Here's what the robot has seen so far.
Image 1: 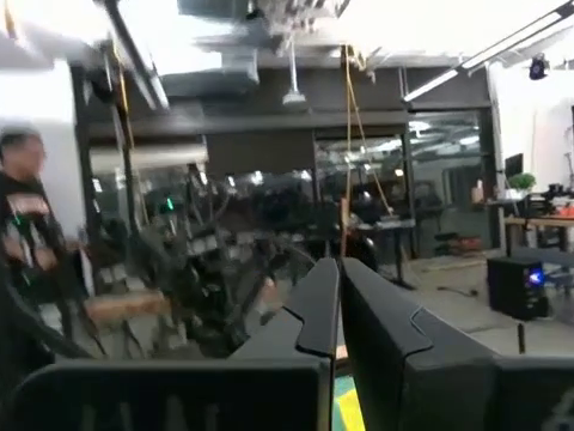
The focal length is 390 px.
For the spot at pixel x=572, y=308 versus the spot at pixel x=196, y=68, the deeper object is the spot at pixel x=196, y=68.
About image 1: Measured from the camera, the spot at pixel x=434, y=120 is 3.96 m away.
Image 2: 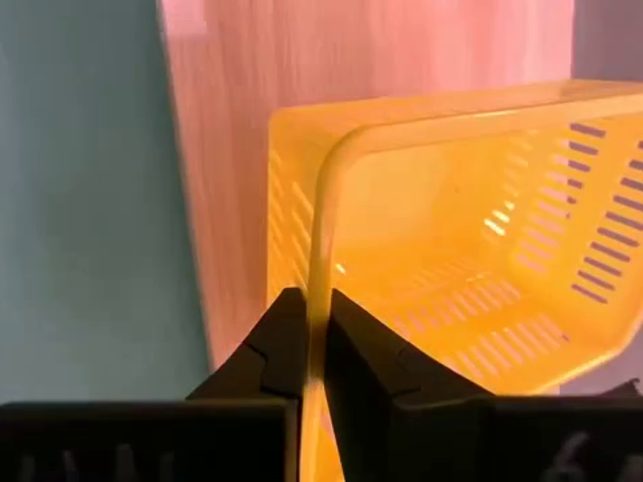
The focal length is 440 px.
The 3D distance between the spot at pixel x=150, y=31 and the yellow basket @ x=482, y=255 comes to 0.18 m.
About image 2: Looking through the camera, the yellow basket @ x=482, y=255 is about 0.21 m away.
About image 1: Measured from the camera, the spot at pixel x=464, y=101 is 4.00 m away.
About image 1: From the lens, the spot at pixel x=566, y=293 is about 2.73 m away.
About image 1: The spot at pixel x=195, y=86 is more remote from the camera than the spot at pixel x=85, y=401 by 3.44 m.
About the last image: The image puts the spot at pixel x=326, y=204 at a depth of 0.08 m.
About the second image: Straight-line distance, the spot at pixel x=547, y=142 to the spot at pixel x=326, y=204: 0.14 m.
